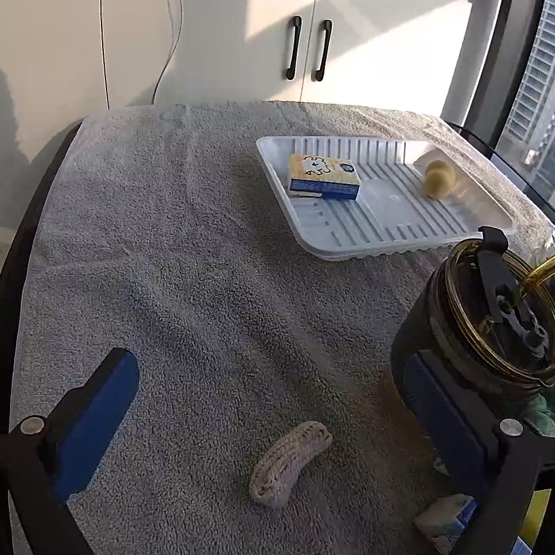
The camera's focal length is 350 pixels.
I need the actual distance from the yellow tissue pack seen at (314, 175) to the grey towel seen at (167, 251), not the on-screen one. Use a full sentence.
The grey towel seen at (167, 251) lies at a distance from the yellow tissue pack seen at (314, 175) of about 164 millimeters.
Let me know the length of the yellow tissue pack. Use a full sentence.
At its longest, the yellow tissue pack measures roughly 76 millimeters.
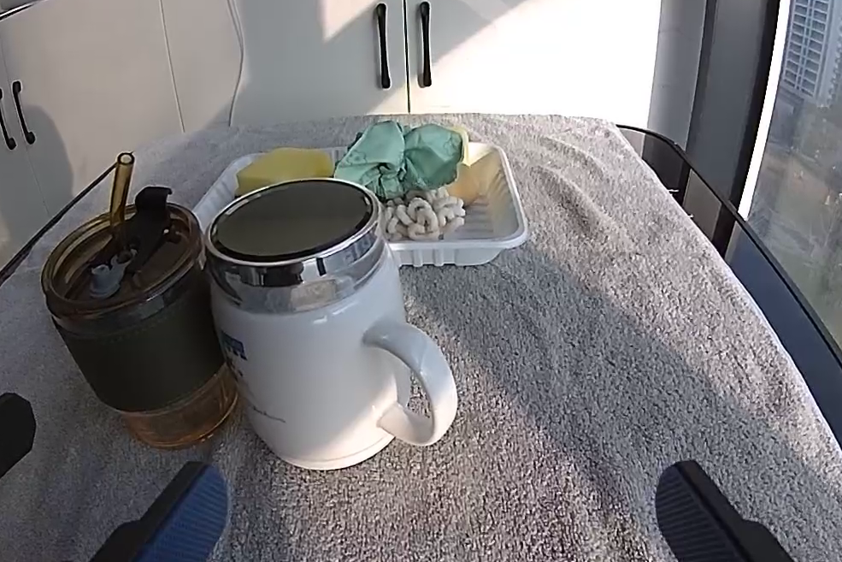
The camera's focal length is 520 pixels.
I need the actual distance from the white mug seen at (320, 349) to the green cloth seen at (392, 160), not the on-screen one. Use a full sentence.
The green cloth seen at (392, 160) lies at a distance from the white mug seen at (320, 349) of about 214 millimeters.
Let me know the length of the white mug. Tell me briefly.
At its longest, the white mug measures roughly 137 millimeters.
